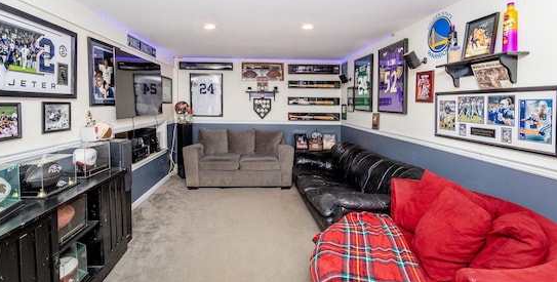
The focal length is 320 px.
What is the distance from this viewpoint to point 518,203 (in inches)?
84.9

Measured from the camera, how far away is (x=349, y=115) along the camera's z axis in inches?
227

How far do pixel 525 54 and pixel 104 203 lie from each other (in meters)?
3.09

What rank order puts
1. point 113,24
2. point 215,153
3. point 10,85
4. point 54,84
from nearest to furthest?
point 10,85 → point 54,84 → point 113,24 → point 215,153

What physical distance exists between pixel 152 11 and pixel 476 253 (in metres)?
3.14

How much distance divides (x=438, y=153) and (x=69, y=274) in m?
3.05

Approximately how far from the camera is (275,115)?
248 inches

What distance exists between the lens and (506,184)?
224 centimetres

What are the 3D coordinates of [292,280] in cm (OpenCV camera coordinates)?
(11, 106, 246)

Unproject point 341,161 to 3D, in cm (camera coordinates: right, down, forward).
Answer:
(90, 29, 469)

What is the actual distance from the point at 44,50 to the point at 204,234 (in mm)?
2129

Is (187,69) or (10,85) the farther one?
(187,69)

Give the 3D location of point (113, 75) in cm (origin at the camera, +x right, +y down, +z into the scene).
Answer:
(-181, -72, 344)

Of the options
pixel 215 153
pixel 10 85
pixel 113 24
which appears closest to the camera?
pixel 10 85

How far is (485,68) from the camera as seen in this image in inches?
91.3

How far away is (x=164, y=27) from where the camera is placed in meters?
3.60

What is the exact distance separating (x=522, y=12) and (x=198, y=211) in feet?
11.7

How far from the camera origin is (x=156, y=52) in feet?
15.9

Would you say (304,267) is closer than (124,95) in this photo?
Yes

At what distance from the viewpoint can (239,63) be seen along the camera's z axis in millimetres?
6117

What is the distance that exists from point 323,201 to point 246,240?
0.85m

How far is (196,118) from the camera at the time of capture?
6171 millimetres

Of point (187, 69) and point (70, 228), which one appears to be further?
point (187, 69)
